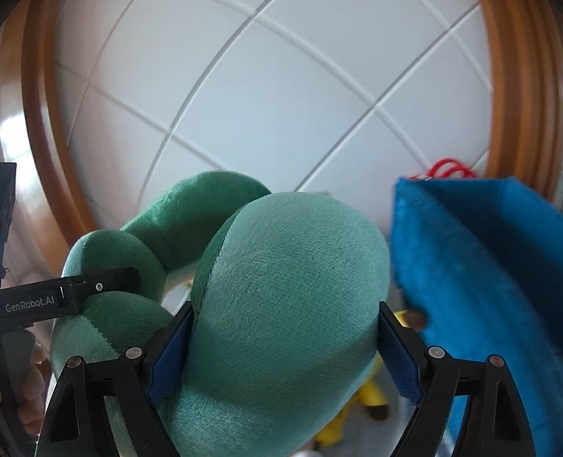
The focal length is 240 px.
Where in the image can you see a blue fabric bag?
(501, 302)

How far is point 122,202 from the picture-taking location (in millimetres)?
734

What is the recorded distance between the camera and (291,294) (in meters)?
0.090

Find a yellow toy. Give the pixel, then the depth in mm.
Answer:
(367, 401), 317 mm

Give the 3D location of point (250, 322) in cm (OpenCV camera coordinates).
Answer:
(-1.2, 3.6, 8.7)

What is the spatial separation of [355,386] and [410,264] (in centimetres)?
38.4

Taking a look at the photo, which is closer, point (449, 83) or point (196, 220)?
point (196, 220)

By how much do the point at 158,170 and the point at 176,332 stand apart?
73.4 cm

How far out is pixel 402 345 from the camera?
0.242 feet

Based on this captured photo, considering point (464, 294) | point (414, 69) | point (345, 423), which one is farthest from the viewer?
point (414, 69)

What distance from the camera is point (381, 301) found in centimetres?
10.2

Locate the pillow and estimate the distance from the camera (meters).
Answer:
[287, 302], 0.089 meters

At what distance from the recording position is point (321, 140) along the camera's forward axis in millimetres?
634

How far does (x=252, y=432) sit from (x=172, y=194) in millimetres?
195

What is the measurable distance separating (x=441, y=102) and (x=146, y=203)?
1047mm

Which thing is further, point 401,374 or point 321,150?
point 321,150

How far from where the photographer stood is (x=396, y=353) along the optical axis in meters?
0.076

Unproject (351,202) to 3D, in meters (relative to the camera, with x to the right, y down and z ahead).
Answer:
(0.221, -0.085, 0.730)

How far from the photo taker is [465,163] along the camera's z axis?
2.069 ft

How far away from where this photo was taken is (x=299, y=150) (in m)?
0.652
